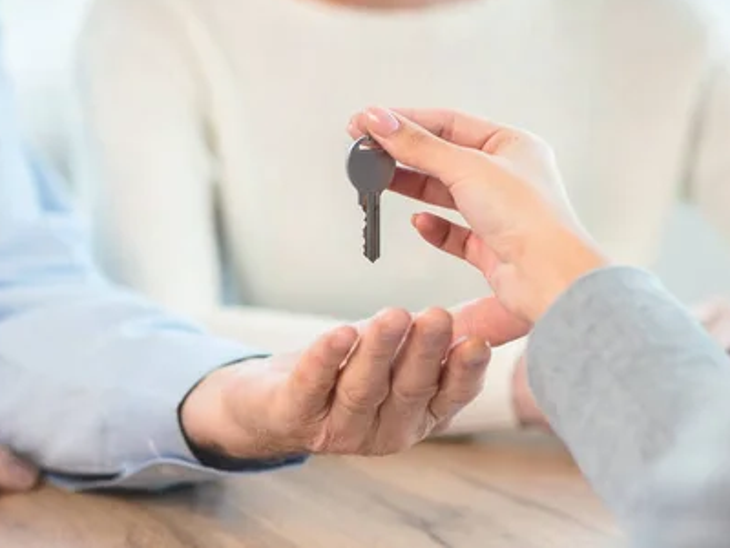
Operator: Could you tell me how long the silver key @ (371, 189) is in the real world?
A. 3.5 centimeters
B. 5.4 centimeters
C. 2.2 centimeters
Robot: B
